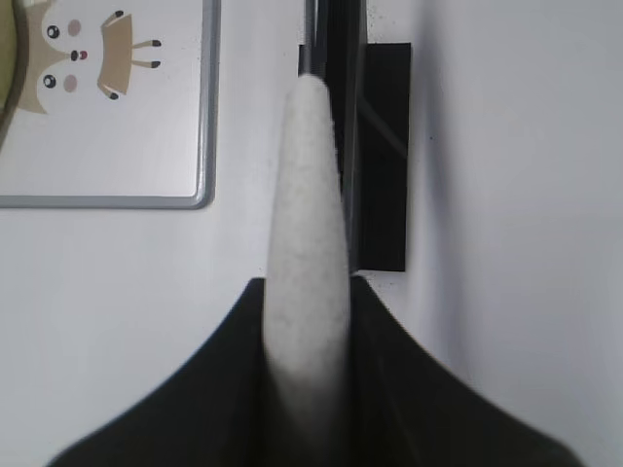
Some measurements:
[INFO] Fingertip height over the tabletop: 0.208 metres
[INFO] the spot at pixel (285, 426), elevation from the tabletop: 0.244 metres
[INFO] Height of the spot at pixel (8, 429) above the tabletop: 0.000 metres
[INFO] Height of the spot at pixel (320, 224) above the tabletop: 0.228 metres
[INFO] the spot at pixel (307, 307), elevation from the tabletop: 0.237 metres
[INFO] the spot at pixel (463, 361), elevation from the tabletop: 0.000 metres
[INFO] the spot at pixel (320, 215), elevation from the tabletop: 0.227 metres
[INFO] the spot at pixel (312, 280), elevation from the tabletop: 0.234 metres
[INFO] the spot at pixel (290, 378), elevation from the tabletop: 0.242 metres
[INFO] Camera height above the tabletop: 0.329 metres
